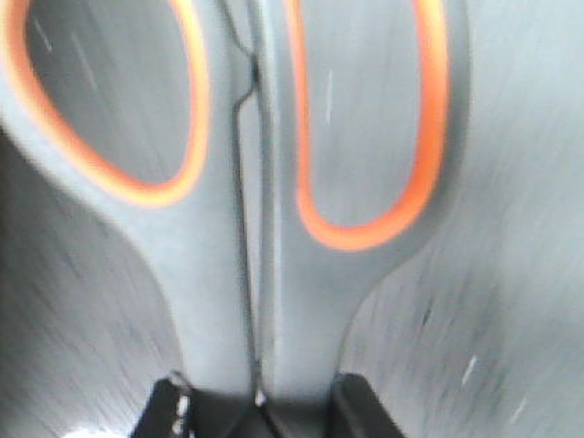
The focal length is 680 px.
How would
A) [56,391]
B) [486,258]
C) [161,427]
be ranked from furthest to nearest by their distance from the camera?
[486,258]
[56,391]
[161,427]

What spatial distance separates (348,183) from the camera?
298 millimetres

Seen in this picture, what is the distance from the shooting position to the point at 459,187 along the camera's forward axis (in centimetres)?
29.9

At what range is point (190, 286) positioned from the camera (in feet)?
0.340

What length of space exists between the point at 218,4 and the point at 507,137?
0.769 ft

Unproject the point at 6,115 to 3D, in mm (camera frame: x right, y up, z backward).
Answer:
(-41, 15, -96)

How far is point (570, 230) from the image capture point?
29.8 centimetres

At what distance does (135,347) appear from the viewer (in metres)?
0.274

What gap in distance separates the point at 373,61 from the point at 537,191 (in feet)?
0.298

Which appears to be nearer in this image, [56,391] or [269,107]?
[269,107]

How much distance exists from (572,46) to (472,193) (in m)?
0.082

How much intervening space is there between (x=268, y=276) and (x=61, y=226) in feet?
0.658

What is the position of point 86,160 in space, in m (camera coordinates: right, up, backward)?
(-0.030, 0.009, -0.099)

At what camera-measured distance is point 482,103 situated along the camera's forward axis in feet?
1.011

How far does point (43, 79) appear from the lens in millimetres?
297

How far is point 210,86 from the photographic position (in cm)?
9.7

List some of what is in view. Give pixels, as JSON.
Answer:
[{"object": "scissors", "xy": [258, 162]}]

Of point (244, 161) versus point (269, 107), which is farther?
point (244, 161)
